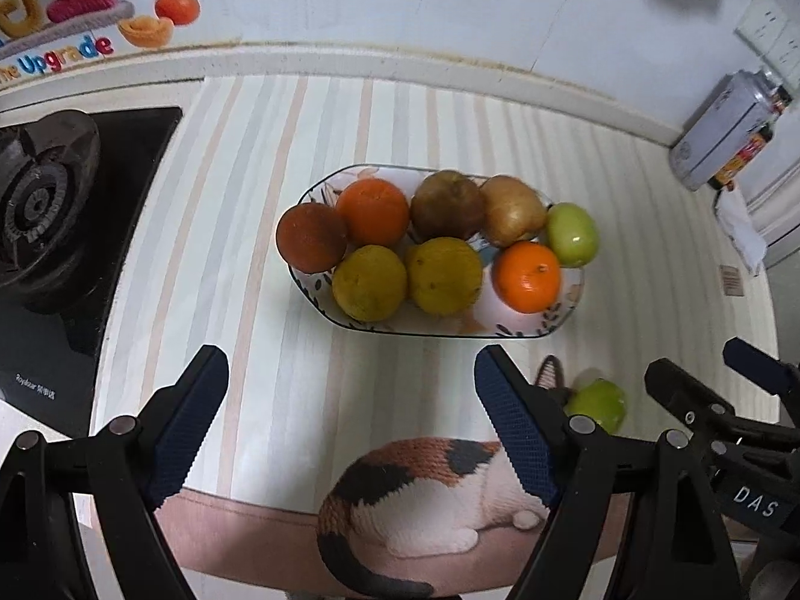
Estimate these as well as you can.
> If a vertical line swept across the image from right to left, which would it hit last: the round brown fruit near (311, 231) or the apple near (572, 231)?
the round brown fruit
> If the image is rotated 180 degrees, which side of the apple does the round brown fruit near (311, 231) end up on: left or right?
right
